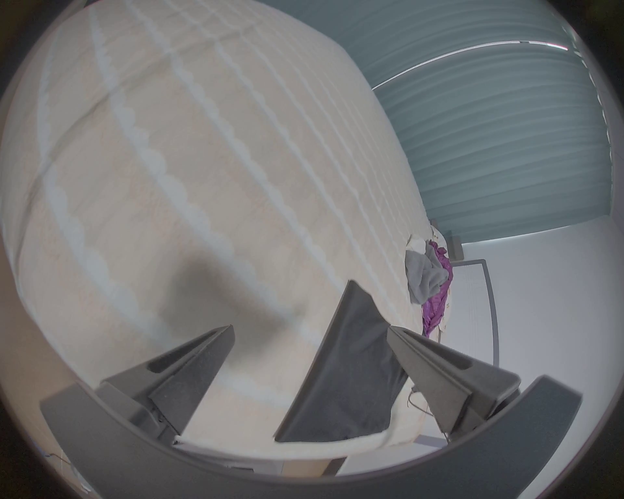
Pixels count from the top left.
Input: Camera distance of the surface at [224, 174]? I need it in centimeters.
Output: Estimated at 13.0 centimeters.
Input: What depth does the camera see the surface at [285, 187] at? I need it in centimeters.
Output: It's 17.8 centimeters away.
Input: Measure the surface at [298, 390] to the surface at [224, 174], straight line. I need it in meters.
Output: It's about 0.228 meters.
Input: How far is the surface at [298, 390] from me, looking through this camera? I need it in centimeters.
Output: Close to 15.0 centimeters.
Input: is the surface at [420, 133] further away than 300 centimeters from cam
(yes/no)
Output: No.
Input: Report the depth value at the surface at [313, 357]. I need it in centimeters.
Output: Its depth is about 17.3 centimeters.
